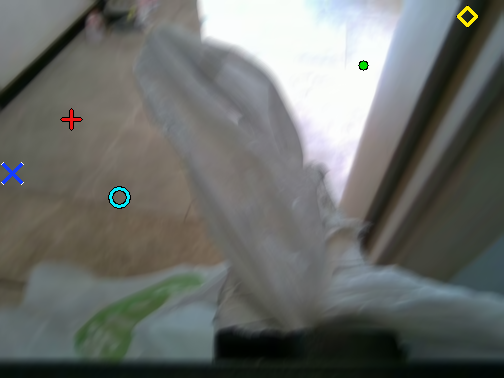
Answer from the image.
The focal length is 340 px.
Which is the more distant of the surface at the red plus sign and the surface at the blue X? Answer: the surface at the red plus sign
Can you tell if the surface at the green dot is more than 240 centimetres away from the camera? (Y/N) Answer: N
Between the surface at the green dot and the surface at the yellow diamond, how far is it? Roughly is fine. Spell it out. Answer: one hundred twenty-two centimetres
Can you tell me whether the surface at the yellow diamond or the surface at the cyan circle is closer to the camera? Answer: the surface at the yellow diamond
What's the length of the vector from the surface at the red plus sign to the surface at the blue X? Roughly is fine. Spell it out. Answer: twenty-six centimetres
